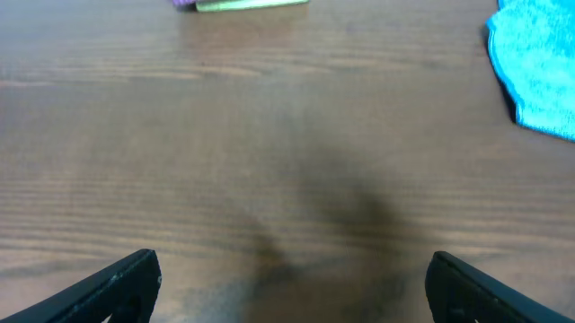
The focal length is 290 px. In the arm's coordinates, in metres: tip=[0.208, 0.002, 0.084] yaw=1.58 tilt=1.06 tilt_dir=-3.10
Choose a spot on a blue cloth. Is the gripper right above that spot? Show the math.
Blue cloth: at (532, 25)
Going straight down, the gripper lands at: (296, 308)
Error right in the image ≈ 0.237 m
Error up in the image ≈ 0.250 m
Image right, in the arm's axes = (cos(yaw), sin(yaw)) = (cos(1.58), sin(1.58)) = (-0.009, 1.000)
Image up, in the arm's axes = (-sin(yaw), cos(yaw)) = (-1.000, -0.009)
Move = error right * image right + error up * image up = 0.237 * (-0.009, 1.000) + 0.250 * (-1.000, -0.009) = (-0.252, 0.235) m
Target = tip + move = (0.208, 0.002) + (-0.252, 0.235) = (-0.044, 0.237) m
Length of the move = sqrt((-0.252)^2 + 0.235^2) = 0.345 m
Lined up (within 0.02 m)? 0.345 >= 0.02, so no
